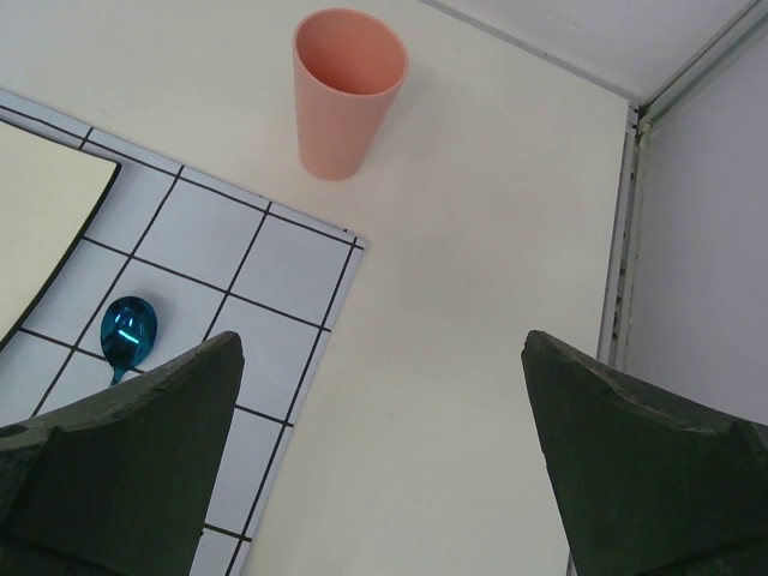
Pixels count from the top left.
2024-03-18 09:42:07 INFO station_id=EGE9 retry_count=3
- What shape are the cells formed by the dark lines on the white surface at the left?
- The cells are approximately square.
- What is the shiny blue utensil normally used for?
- It is normally used for scooping, stirring or eating food.
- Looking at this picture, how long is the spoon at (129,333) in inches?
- about 2.1 inches
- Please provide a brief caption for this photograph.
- Pink cup and blue spoon on a table
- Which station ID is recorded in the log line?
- EGE9
